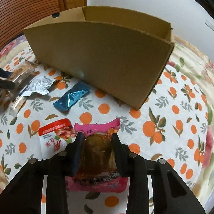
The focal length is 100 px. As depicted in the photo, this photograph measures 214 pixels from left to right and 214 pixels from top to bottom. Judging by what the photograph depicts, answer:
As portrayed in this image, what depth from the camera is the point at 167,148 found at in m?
0.140

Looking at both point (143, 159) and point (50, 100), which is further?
point (50, 100)

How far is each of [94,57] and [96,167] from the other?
0.132 metres

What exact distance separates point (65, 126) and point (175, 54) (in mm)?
517

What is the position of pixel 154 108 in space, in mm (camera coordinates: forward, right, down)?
(175, 89, 2)

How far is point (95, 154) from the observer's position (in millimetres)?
102

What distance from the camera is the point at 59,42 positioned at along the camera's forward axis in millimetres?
123

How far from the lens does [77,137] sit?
0.104 metres

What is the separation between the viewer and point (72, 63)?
0.158 meters

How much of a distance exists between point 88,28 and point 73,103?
0.119 meters

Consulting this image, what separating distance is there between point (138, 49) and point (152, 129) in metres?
0.125

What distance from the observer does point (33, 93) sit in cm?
17.9

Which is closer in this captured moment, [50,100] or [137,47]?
[137,47]

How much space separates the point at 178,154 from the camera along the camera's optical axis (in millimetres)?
133

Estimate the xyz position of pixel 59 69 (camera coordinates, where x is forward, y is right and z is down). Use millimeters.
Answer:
(201, -105, -87)

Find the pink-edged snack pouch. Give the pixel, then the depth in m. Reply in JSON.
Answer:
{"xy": [97, 129], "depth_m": 0.126}

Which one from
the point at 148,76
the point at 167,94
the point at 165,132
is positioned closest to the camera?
the point at 148,76

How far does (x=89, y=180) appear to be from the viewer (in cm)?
9.1
